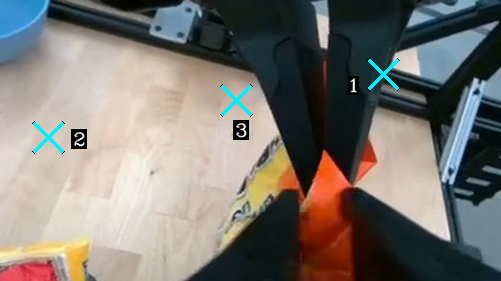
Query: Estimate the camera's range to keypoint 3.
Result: 22.3 inches
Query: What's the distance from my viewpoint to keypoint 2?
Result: 18.5 inches
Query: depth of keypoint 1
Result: 4.4 inches
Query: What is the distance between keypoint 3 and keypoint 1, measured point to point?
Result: 18.1 inches
